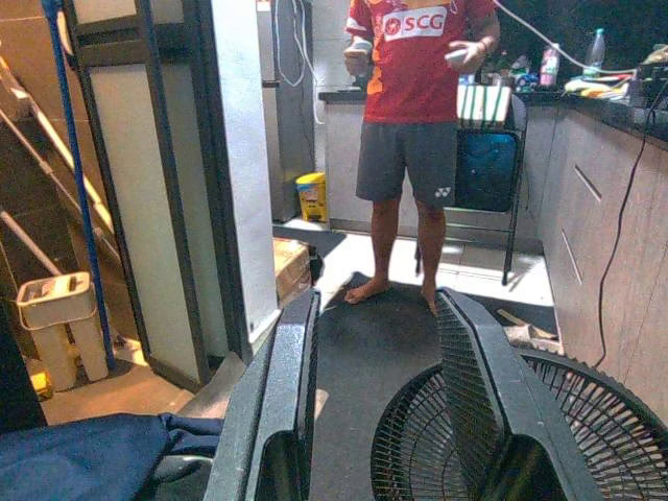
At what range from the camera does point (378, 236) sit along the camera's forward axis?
156.0cm

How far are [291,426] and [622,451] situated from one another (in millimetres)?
583

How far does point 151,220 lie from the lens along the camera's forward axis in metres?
1.048

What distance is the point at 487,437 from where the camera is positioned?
74mm

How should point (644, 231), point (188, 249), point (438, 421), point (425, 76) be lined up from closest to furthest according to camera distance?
point (438, 421) → point (644, 231) → point (188, 249) → point (425, 76)

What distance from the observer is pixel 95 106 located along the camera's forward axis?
3.439 feet

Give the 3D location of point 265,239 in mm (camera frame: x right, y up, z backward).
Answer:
(-209, 17, -1267)

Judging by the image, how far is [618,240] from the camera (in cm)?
91.3

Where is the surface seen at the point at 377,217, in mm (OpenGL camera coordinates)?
(152, 101, -1537)

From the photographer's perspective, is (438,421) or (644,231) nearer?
(438,421)

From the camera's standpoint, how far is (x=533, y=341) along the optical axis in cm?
132.0

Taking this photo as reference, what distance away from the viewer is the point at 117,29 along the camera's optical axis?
3.036ft

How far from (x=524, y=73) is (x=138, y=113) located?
1592mm

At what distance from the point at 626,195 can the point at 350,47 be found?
0.905 meters

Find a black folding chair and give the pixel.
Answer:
(485,172)

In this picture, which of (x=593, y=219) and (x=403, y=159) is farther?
(x=403, y=159)

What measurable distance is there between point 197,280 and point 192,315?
95 millimetres

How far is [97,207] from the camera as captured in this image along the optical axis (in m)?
1.264
